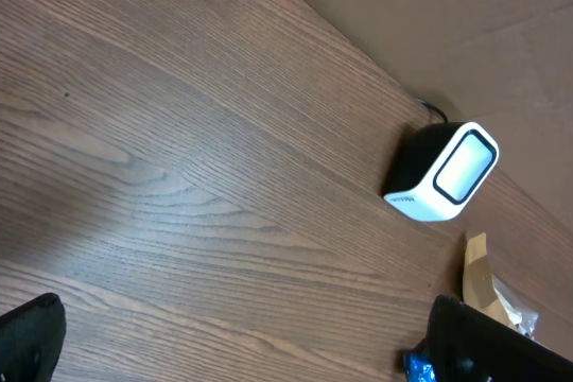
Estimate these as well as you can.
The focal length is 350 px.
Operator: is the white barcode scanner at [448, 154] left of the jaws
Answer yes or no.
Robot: no
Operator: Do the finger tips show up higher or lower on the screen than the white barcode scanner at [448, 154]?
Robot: lower
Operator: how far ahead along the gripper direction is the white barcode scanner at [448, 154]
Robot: roughly 31.8 centimeters
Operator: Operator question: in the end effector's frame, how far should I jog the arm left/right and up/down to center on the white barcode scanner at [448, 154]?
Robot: 24.8 centimeters to the right, then 6.7 centimeters down
